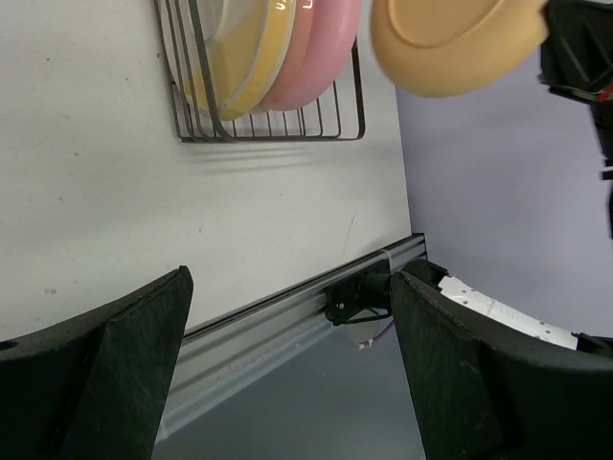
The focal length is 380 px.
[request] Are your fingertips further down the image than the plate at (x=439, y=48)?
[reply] Yes.
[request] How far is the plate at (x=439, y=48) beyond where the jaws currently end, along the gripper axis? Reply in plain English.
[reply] About 0.261 m, forward only.
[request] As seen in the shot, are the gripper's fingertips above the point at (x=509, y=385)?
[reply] Yes.
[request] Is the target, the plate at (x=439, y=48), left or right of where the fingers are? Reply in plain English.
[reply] For the plate at (x=439, y=48), it's right.
